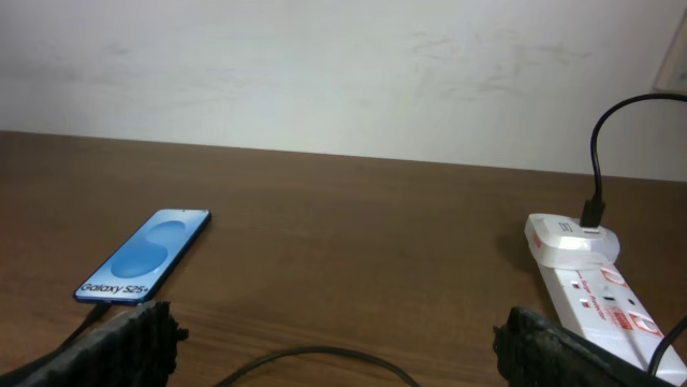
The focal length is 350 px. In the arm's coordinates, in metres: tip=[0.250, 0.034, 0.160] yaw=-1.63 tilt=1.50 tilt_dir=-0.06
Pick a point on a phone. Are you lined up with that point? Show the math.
Phone: pixel (127, 280)
Where the gripper would land, going straight down: below the image
Gap right in the image ≈ -0.214 m
Gap up in the image ≈ 0.195 m
Image right, in the arm's axes = (cos(yaw), sin(yaw)) = (cos(-1.63), sin(-1.63)) = (-0.059, -0.998)
Image up, in the arm's axes = (-sin(yaw), cos(yaw)) = (0.998, -0.059)
Move = gap right · image right + gap up · image up = -0.214 · (-0.059, -0.998) + 0.195 · (0.998, -0.059) = (0.207, 0.202) m
New position = tip + move = (0.250, 0.034) + (0.207, 0.202) = (0.457, 0.236) m
Distance to move = √(0.207² + 0.202²) = 0.289 m
Lined up (within 0.02 m)? 0.289 ≥ 0.02, so no
